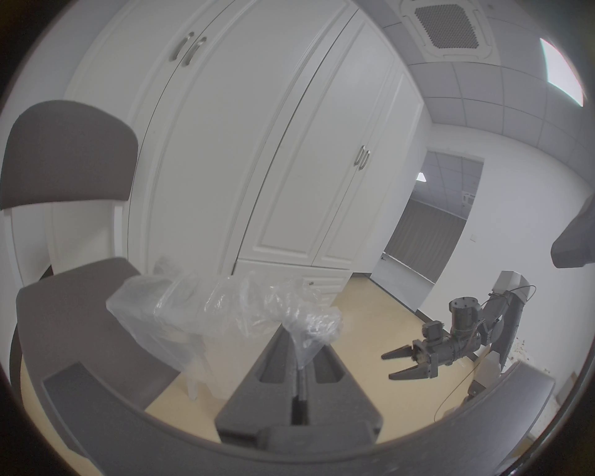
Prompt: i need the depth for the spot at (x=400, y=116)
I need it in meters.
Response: Around 0.689 m.

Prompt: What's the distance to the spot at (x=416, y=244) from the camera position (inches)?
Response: Around 217.1 in.

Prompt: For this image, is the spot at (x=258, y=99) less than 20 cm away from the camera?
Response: No

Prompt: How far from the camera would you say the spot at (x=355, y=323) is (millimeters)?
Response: That's 1239 mm.

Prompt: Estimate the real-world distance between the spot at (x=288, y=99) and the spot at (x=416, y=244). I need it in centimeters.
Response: My estimate is 704.7 cm.

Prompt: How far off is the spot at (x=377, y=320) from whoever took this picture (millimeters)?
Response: I'd estimate 1385 mm.

